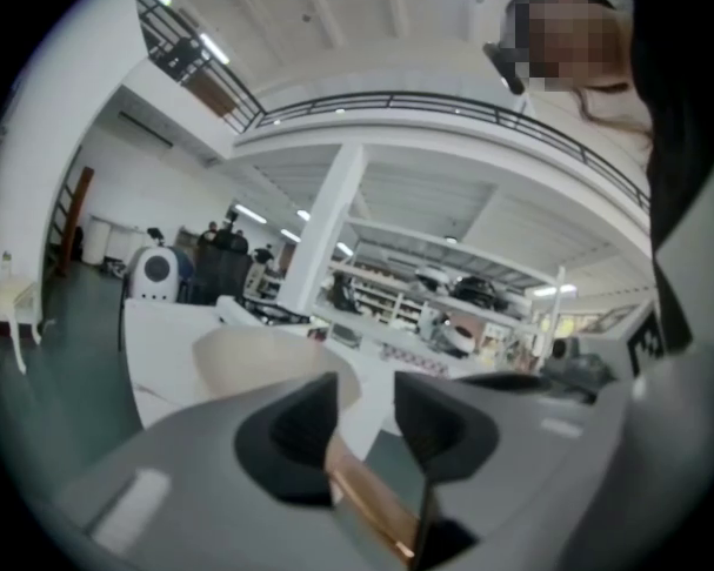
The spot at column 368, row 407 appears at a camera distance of 0.4 m.
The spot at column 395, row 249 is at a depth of 1.9 m.
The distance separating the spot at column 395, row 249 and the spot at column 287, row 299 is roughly 1.2 m.
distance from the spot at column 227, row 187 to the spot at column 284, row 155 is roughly 2.6 m
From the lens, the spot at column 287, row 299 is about 1.4 m away.
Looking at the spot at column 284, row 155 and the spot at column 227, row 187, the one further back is the spot at column 227, row 187.
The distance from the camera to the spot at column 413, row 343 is 1.3 m.
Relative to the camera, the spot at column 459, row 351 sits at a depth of 1.2 m.
